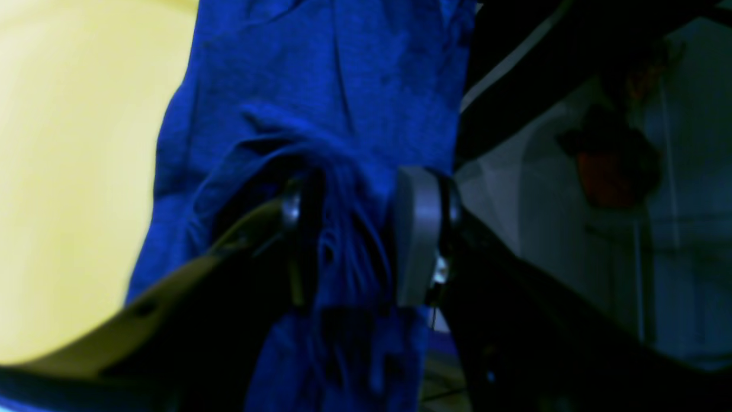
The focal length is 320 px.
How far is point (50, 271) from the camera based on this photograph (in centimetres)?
15.7

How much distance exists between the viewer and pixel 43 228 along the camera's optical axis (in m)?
0.16

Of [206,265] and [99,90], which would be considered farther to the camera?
[99,90]

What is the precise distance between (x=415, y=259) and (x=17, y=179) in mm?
203

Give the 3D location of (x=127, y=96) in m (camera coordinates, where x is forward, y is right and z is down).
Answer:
(0.188, -0.139, -0.064)

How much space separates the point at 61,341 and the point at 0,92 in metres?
0.13

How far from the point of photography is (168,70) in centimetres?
19.9

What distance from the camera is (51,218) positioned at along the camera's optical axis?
0.16 meters

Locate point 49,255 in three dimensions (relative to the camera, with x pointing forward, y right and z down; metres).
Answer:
(0.158, -0.156, 0.025)

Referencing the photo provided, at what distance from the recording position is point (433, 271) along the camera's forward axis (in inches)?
3.59

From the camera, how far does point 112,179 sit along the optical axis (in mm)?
175

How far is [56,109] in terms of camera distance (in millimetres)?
174

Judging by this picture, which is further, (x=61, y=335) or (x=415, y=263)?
(x=61, y=335)

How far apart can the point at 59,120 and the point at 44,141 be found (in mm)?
14

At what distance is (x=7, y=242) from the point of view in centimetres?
15.3

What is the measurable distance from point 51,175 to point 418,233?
0.640 feet

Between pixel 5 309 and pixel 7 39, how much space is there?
0.14 meters

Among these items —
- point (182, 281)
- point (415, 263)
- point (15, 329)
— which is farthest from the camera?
point (15, 329)

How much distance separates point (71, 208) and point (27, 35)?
10.3 centimetres

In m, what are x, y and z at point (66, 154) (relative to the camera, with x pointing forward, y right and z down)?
(0.170, -0.159, -0.027)

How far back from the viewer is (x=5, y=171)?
0.522 feet

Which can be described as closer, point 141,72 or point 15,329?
point 15,329

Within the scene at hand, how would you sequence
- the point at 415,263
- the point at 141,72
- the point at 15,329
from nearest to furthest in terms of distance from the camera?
the point at 415,263
the point at 15,329
the point at 141,72
